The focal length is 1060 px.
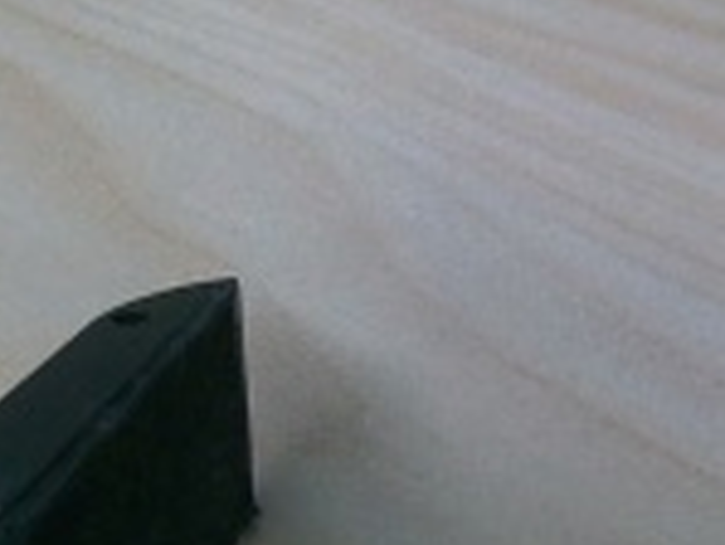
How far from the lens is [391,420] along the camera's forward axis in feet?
0.350

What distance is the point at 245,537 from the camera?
0.104 m

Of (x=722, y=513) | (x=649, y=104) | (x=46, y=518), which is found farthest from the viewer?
(x=649, y=104)

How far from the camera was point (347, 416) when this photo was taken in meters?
0.108

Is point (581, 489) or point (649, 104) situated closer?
point (581, 489)

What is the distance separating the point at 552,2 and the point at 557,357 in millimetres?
48

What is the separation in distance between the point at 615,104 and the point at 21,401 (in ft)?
0.246

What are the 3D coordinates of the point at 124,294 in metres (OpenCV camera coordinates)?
(-0.024, 0.002, 0.119)

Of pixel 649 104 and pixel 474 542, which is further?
pixel 649 104

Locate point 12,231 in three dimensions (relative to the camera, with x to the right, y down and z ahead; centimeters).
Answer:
(-3.7, -0.5, 12.5)

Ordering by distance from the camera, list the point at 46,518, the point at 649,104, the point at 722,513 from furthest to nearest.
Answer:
the point at 649,104 > the point at 722,513 > the point at 46,518

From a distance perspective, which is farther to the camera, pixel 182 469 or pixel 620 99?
pixel 620 99

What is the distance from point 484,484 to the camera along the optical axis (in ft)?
0.334

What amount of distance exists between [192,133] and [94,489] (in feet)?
0.218

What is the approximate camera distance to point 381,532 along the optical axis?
0.101 m

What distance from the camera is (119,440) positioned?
0.234ft

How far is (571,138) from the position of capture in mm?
119

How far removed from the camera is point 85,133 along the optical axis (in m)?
0.130

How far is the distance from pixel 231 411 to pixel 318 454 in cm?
2.1

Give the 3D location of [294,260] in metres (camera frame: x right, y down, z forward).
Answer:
(-0.007, -0.001, 0.117)

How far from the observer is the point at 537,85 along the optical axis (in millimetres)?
124
